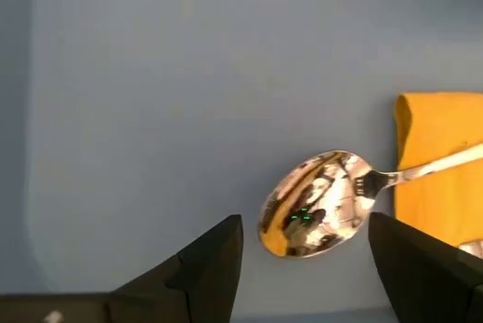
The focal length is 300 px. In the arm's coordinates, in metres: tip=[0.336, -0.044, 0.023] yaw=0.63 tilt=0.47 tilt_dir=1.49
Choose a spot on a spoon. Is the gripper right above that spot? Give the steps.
Spoon: at (319, 203)
Where the gripper would land: (290, 217)
Error right in the picture ≈ 0.013 m
Error up in the picture ≈ 0.006 m
Picture right, in the arm's axes = (cos(yaw), sin(yaw)) = (cos(0.63), sin(0.63)) = (0.808, 0.589)
Picture up, in the arm's axes = (-sin(yaw), cos(yaw)) = (-0.589, 0.808)
Move = error right * picture right + error up * picture up = 0.013 * (0.808, 0.589) + 0.006 * (-0.589, 0.808) = (0.007, 0.013) m
Goal = tip + move = (0.336, -0.044) + (0.007, 0.013) = (0.343, -0.031) m
Length of the move = sqrt(0.007^2 + 0.013^2) = 0.015 m
Lined up (within 0.02 m)? 0.015 < 0.02, so yes
